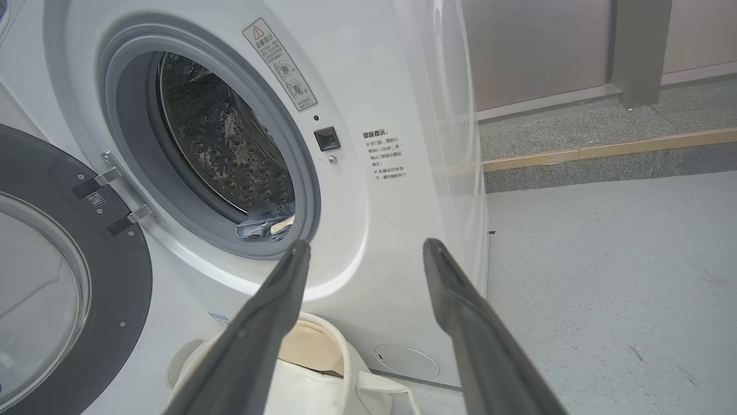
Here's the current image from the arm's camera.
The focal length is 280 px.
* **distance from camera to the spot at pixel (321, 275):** 44.1 cm
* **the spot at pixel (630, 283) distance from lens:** 56.6 cm
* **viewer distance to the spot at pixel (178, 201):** 48.2 cm
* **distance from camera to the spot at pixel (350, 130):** 25.3 cm
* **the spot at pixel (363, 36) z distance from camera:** 20.7 cm
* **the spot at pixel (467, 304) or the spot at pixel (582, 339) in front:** the spot at pixel (467, 304)
